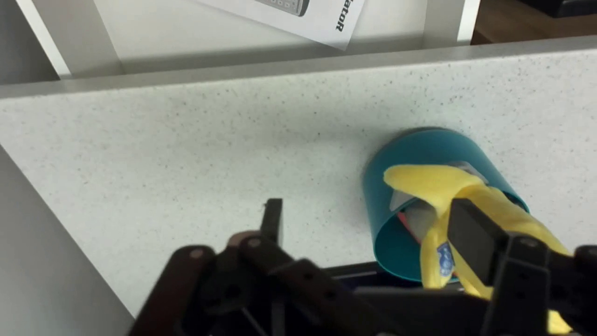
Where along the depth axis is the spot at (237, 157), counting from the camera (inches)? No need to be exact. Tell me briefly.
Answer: From the viewpoint of this photo, the spot at (237, 157) is 12 in away.
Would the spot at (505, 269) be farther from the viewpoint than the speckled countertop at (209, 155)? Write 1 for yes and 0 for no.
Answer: 0
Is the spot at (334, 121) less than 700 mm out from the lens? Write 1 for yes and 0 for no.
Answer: 1
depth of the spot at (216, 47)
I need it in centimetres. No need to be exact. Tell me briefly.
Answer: The spot at (216, 47) sits 41 cm from the camera.
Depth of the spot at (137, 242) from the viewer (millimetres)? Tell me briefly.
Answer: The spot at (137, 242) lies at roughly 387 mm from the camera.
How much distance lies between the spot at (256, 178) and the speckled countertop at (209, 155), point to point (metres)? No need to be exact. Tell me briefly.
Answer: The 3D distance between the spot at (256, 178) and the speckled countertop at (209, 155) comes to 0.05 m.
